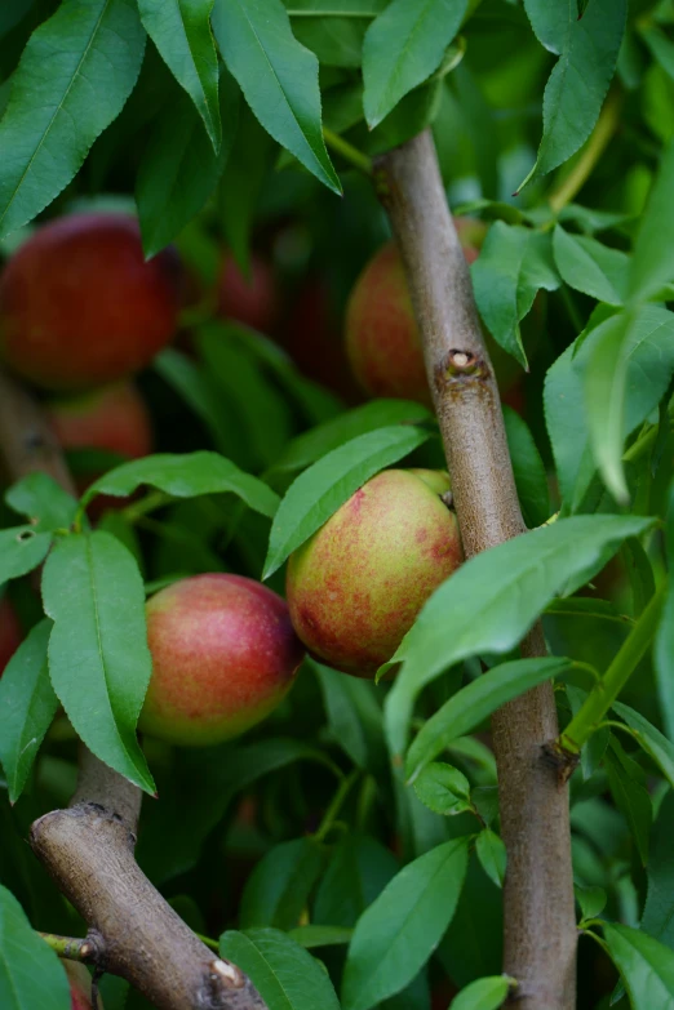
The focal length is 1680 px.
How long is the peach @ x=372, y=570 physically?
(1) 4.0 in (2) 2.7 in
2
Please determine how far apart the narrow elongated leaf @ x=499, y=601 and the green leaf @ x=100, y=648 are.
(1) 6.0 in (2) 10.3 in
1
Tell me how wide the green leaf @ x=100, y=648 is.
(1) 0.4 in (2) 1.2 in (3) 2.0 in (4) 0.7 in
2
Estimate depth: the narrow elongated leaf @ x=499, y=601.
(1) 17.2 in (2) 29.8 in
1
